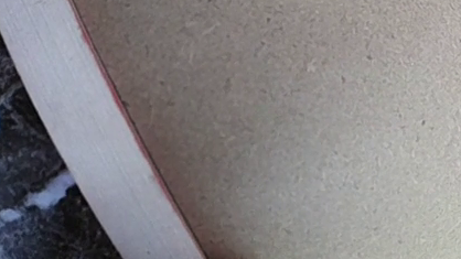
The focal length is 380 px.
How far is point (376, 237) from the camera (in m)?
0.10
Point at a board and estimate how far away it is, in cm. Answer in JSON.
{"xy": [52, 50], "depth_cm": 6.9}
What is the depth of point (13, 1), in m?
0.07
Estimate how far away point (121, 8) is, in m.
0.08
